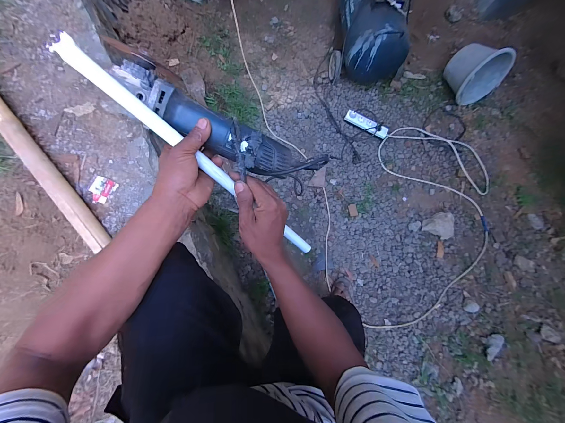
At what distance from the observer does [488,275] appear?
119.3 centimetres

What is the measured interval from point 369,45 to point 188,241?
111.3 cm

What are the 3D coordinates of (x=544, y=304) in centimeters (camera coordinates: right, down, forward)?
(128.1, 45.7, 116.5)

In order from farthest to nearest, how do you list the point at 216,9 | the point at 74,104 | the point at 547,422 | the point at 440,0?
the point at 440,0, the point at 216,9, the point at 547,422, the point at 74,104

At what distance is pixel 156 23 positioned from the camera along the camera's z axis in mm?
1138

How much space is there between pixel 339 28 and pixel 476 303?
5.065ft

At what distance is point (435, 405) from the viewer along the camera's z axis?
3.402 feet

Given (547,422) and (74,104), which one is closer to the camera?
(74,104)

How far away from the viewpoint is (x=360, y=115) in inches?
50.07

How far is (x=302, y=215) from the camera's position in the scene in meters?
1.23

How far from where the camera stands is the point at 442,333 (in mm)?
1109

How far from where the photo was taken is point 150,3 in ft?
3.61

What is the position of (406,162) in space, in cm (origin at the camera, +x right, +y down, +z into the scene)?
(67.8, -27.0, 130.9)

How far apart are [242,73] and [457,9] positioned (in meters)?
1.30

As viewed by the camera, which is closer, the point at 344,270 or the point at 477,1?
the point at 344,270

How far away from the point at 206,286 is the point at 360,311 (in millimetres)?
968

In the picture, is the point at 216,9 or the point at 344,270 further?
the point at 216,9

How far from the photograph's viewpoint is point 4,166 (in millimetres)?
709

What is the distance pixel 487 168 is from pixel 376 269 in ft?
2.78

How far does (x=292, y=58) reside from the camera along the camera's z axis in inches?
53.60

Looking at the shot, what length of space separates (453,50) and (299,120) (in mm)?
991

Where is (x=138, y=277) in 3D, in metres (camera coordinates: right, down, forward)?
(-0.181, 0.084, 0.301)

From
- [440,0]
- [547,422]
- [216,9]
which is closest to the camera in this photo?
[547,422]
